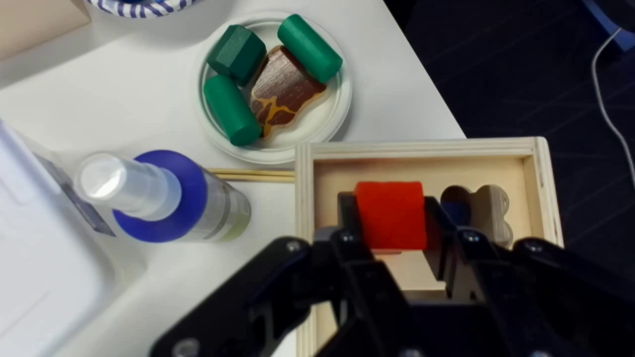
Question: How far back from the lens is the red block near (392, 216)? Reply in plain English.
Answer: It's about 15.4 cm away.

Question: camera to the spot at pixel (201, 273) distance pls
Reply in plain English.
Answer: The spot at pixel (201, 273) sits about 32.3 cm away.

Question: Estimate depth: the plate near (342, 107). Reply in plain English.
Answer: I'd say 33.3 cm.

